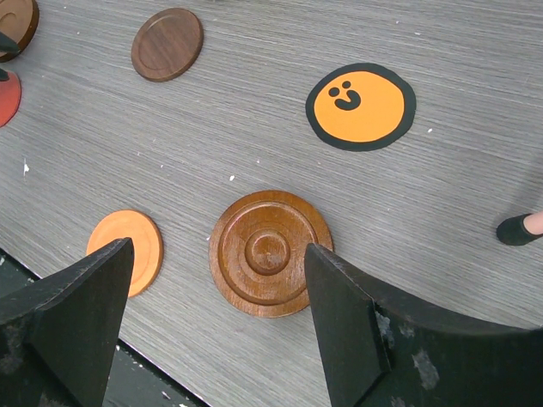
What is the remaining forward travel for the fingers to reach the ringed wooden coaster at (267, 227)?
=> 4.4 in
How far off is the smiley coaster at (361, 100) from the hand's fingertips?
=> 9.5 in
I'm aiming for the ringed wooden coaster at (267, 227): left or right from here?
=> right
